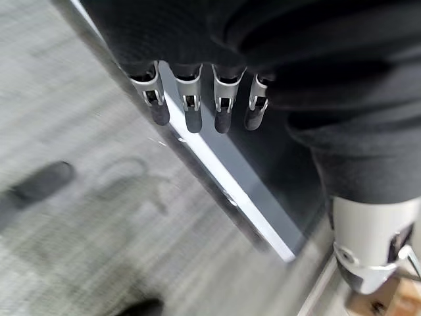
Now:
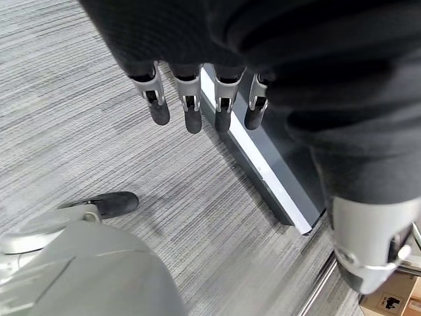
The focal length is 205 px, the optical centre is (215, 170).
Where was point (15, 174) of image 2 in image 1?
out of view
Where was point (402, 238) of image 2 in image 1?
on the gripper
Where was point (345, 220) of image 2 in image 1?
on the gripper
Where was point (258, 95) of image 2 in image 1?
on the gripper
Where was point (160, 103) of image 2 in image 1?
on the gripper
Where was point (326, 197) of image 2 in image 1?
on the gripper
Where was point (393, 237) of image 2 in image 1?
on the gripper
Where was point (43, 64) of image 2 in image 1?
out of view
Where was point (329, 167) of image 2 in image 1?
on the gripper
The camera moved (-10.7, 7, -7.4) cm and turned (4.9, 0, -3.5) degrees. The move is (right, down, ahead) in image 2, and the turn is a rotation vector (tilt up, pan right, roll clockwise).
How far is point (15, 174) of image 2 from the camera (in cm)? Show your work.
Match in image 1: out of view, so can't triangulate
Depth ~ 46.5 cm
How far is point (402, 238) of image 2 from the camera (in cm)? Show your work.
Match in image 1: it moves with the camera, so can't triangulate
Depth ~ 6.6 cm
